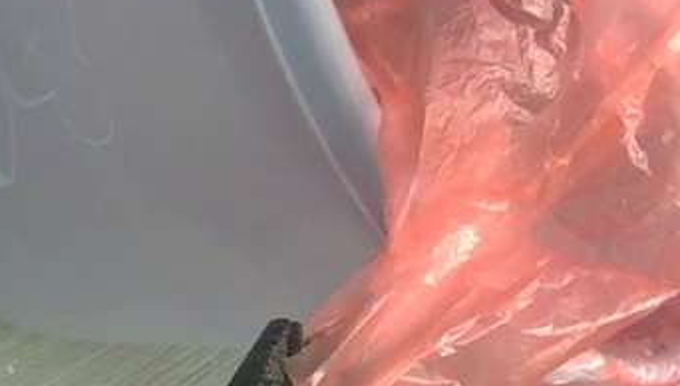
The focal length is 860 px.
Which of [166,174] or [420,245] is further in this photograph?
[166,174]

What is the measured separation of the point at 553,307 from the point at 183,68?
3.66 inches

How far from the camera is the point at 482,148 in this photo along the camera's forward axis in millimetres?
125

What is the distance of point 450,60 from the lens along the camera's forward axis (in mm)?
131

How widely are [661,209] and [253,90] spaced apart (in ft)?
0.247

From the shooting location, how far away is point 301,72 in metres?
0.147

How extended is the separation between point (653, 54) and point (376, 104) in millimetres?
45

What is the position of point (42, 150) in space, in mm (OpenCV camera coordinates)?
(-82, -12, 236)

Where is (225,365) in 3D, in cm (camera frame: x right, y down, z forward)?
(-6.1, 9.1, 44.9)

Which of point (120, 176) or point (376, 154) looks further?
point (120, 176)

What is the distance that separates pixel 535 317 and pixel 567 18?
0.045m

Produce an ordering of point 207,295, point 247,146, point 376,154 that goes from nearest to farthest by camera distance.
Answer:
point 376,154 < point 247,146 < point 207,295

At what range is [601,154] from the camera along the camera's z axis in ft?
0.415

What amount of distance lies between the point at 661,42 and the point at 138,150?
0.121 m

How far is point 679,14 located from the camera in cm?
13.0

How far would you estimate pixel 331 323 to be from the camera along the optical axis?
113 millimetres

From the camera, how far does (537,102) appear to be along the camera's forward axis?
0.128 metres

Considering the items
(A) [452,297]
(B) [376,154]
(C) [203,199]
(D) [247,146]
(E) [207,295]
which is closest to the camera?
(A) [452,297]

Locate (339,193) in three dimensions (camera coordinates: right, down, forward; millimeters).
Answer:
(0, 0, 166)

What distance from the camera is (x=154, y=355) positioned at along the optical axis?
0.420 m

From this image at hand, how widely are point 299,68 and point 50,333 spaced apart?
0.263 m

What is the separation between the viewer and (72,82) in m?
0.212

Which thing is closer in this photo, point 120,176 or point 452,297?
point 452,297
